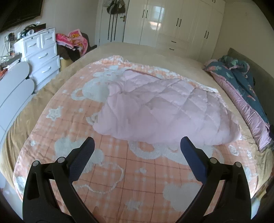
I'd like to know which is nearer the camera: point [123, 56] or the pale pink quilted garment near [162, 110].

the pale pink quilted garment near [162, 110]

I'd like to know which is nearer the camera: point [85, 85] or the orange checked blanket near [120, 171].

the orange checked blanket near [120, 171]

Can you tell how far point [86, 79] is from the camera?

around 46.1 centimetres

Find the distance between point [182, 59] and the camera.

around 119.5 centimetres

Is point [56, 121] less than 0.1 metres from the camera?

no

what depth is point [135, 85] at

around 34.2 centimetres

